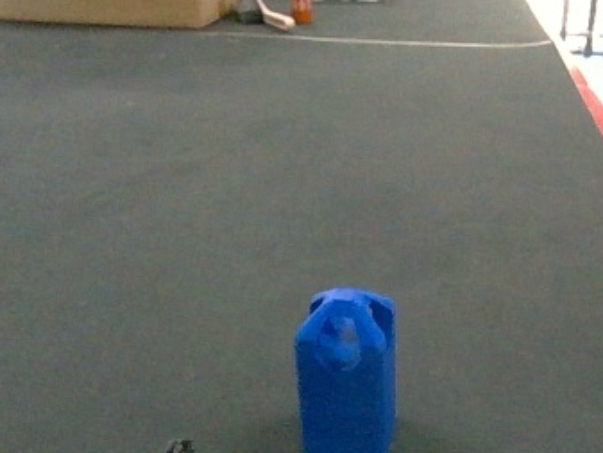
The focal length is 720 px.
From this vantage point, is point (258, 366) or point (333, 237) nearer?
point (258, 366)

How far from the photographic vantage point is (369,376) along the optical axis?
1.139ft

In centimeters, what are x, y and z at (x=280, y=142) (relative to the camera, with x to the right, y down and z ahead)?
(-2.3, -10.1, 88.9)

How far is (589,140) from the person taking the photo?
2.848 ft

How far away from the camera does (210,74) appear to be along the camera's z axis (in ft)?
3.915

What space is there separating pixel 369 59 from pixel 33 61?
1.837ft

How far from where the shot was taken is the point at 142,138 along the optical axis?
913 mm

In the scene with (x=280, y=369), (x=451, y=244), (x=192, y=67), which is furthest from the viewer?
(x=192, y=67)

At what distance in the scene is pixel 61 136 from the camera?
926 mm

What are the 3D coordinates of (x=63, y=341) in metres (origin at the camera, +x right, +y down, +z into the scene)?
(-0.159, 0.079, 0.516)

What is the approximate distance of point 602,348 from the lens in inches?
18.23

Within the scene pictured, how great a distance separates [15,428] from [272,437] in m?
0.148

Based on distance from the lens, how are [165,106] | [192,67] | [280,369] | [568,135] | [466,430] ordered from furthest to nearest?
[192,67]
[165,106]
[568,135]
[280,369]
[466,430]

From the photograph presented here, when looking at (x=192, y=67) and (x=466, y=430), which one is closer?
(x=466, y=430)

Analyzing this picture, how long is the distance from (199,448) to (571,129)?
694 millimetres

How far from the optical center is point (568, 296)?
20.90 inches

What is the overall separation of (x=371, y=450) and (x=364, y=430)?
1.3 cm

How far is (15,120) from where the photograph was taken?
992mm

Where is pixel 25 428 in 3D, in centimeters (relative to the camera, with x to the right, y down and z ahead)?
(-15.4, 11.6, 43.3)

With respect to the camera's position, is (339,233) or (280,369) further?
(339,233)

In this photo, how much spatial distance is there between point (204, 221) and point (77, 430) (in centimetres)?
29.1

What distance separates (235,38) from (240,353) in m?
1.066

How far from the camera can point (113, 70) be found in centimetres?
122.8
